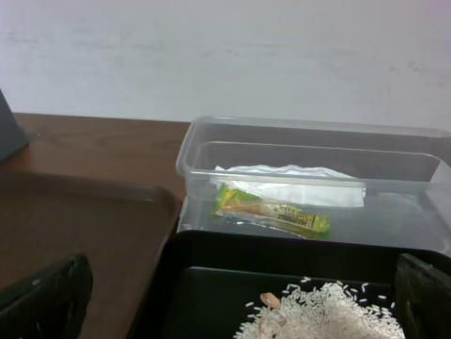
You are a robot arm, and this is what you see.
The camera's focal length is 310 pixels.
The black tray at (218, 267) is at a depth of 0.30 m.
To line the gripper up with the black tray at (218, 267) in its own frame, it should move 0.02 m to the left and 0.15 m down.
